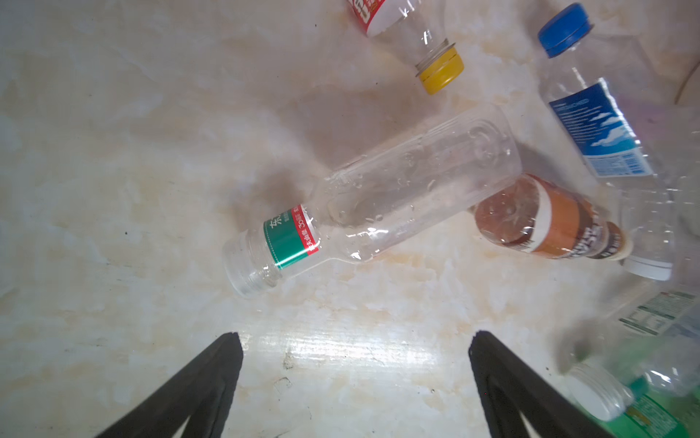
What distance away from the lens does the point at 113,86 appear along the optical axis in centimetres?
16.7

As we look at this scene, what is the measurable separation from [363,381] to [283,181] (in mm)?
182

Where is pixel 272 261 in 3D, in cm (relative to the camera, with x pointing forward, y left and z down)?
(15.0, 4.9, 2.9)

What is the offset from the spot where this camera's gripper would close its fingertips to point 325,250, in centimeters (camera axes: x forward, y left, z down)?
(6.0, 1.7, -2.7)

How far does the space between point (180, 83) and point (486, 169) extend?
0.222 meters

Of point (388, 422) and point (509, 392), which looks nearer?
point (509, 392)

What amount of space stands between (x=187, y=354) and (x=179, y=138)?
0.509 feet

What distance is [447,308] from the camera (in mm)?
233

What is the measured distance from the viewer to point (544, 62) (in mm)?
231

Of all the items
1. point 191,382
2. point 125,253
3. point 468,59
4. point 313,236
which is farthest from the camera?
point 468,59

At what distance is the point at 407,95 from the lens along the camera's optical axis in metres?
0.207

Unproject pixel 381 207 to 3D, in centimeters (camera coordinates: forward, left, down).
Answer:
(15.0, -1.8, -0.2)

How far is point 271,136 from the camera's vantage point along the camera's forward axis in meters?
0.189

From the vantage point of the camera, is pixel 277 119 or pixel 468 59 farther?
pixel 468 59

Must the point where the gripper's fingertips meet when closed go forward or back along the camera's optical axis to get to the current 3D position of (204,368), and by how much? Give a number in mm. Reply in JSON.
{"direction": "back", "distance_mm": 19}

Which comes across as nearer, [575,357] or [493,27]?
[493,27]

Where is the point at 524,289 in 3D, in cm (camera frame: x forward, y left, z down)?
(25.0, -17.5, 7.6)

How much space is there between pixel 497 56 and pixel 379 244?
7.84 inches

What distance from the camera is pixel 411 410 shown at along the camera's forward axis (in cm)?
23.5

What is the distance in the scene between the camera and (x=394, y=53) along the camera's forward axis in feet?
0.662

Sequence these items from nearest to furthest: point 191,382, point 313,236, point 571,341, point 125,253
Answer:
point 191,382 < point 313,236 < point 125,253 < point 571,341

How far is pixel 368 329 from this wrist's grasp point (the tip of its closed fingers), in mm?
134

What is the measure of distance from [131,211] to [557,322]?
1.332 feet

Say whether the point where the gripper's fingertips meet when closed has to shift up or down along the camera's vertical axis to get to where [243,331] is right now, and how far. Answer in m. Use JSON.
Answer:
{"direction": "down", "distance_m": 0.042}

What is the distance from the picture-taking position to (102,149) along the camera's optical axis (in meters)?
0.168

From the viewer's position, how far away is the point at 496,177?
6.58 inches

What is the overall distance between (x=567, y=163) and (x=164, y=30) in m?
0.364
